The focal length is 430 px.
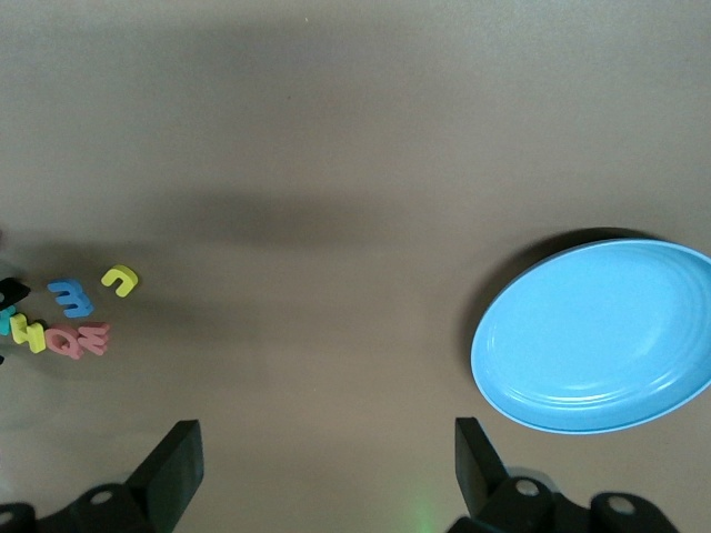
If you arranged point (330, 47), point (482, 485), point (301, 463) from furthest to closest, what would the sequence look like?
point (301, 463), point (330, 47), point (482, 485)

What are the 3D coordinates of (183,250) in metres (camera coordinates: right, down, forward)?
(-0.140, -0.014, 0.344)

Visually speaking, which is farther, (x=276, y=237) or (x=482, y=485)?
(x=276, y=237)

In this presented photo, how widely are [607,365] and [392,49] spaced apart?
12.15 inches

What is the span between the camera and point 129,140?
0.986 feet

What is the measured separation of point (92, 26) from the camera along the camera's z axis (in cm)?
26.5

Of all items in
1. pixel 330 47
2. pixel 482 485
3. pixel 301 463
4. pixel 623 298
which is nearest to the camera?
pixel 482 485

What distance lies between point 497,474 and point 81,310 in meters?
0.382

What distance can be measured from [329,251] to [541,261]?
6.13 inches

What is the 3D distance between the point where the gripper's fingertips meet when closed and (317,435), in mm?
309

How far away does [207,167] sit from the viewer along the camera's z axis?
0.307m

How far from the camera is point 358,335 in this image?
376 mm

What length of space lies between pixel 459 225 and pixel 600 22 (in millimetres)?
146

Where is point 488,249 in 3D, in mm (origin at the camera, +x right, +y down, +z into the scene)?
(98, -14, 323)

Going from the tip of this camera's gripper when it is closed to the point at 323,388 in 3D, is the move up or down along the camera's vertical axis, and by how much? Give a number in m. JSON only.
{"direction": "down", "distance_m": 0.055}

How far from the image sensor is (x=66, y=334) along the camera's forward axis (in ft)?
1.282

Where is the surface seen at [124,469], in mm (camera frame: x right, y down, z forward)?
(-277, 239, 506)

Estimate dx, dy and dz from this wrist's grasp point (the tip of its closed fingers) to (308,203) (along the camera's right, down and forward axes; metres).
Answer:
(-0.026, -0.107, 0.152)

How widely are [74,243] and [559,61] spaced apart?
37.8 cm

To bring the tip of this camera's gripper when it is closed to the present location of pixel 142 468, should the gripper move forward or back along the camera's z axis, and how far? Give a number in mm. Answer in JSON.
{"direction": "back", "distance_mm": 47}

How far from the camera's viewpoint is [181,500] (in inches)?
5.18

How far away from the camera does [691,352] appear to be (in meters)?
0.346

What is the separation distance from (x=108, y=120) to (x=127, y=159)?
0.028 meters

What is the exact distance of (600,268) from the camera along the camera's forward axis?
0.318 metres

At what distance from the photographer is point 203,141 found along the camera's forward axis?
297mm

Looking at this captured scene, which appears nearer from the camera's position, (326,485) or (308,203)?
(308,203)

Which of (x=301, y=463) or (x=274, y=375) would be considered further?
(x=301, y=463)
